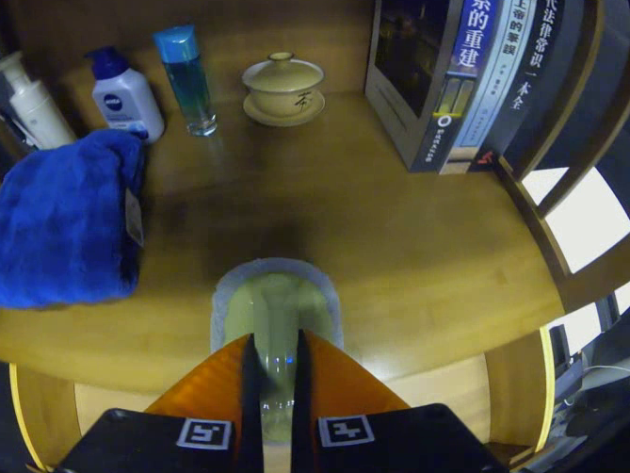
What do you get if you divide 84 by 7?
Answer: Dividing 84 by 7 gives 12.
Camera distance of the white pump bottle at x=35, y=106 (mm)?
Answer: ~187 millimetres
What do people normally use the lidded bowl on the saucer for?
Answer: Brewing and drinking tea
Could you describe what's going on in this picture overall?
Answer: A gripper with orange and black fingers reaches over a wooden surface, with a clear object between its fingers. Toward the back are some bottles, a lidded tea bowl and a few upright books. A folded blue cloth lies on the left.
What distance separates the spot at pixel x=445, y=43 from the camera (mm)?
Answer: ~164 millimetres
